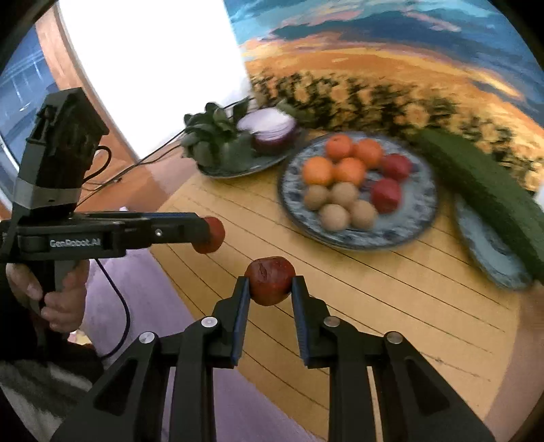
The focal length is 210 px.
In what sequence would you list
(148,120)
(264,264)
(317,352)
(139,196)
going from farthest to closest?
(148,120), (139,196), (264,264), (317,352)

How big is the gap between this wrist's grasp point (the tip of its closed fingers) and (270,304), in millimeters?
14

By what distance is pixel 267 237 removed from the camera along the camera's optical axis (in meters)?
0.20

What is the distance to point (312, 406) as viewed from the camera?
0.341 feet

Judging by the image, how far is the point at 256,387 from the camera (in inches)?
4.77

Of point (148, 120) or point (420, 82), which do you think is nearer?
point (420, 82)

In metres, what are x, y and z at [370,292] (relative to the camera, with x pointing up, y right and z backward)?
(-0.050, 0.076, -0.144)

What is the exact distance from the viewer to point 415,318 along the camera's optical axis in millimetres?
120

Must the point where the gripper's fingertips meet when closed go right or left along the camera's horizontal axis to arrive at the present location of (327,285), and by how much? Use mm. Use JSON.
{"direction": "right", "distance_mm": 42}

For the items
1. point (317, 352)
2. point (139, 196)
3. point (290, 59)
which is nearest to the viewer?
point (317, 352)

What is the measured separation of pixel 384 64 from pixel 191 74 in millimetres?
391

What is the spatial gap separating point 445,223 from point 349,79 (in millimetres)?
207

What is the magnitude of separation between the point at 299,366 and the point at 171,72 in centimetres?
55.1

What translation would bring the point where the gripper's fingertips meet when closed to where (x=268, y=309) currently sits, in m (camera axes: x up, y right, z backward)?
(-0.028, -0.005, -0.030)

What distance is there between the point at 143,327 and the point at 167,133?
0.46 m

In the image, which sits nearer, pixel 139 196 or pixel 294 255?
pixel 294 255

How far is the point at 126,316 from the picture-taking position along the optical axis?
177 mm

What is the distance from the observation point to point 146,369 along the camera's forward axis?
4.7 cm

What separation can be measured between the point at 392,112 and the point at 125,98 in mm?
554

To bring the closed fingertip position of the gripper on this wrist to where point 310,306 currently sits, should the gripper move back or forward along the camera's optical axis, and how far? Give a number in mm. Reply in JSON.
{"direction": "back", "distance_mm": 39}

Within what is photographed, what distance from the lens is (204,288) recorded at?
7.28 inches

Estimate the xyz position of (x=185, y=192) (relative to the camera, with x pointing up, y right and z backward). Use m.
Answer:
(0.053, -0.131, -0.292)

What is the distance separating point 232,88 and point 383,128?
0.34 meters

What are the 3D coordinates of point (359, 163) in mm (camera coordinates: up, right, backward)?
(63, 84, -184)

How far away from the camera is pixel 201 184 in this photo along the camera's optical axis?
293 millimetres

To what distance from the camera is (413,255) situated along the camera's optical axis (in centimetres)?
14.9
